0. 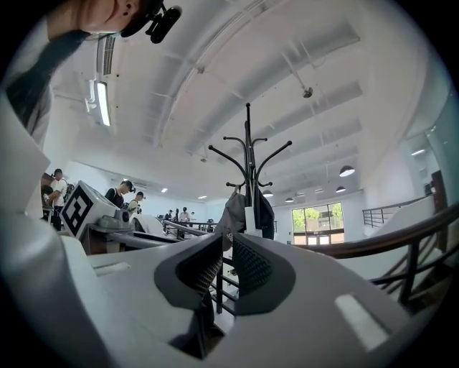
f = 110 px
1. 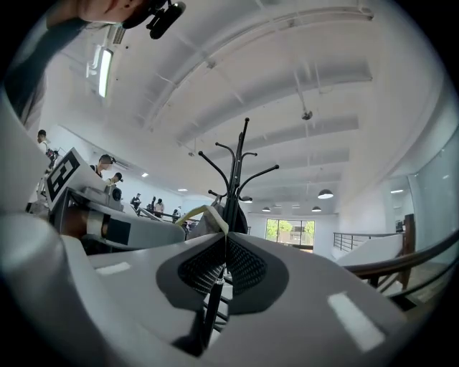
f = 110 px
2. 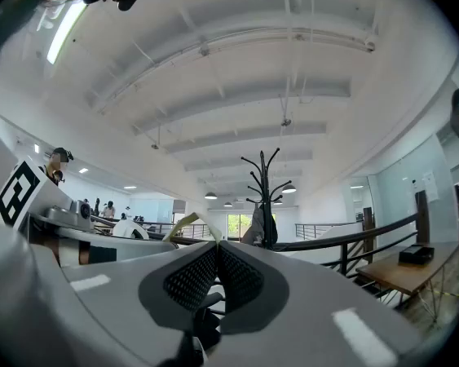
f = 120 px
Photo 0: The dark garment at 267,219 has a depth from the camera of 0.42 meters.
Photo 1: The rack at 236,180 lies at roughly 0.50 meters from the camera.
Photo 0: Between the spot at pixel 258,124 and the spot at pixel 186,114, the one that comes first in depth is the spot at pixel 186,114.
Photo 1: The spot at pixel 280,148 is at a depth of 3.19 meters.
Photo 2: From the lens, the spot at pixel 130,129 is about 2.72 meters away.
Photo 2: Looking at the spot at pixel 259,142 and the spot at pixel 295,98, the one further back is the spot at pixel 259,142.
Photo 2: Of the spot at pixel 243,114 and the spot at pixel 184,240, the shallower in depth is the spot at pixel 184,240.
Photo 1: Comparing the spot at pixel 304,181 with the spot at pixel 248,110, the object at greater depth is the spot at pixel 304,181.
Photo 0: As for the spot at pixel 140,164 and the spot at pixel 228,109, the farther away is the spot at pixel 140,164.
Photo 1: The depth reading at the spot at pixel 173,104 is 2.14 meters.
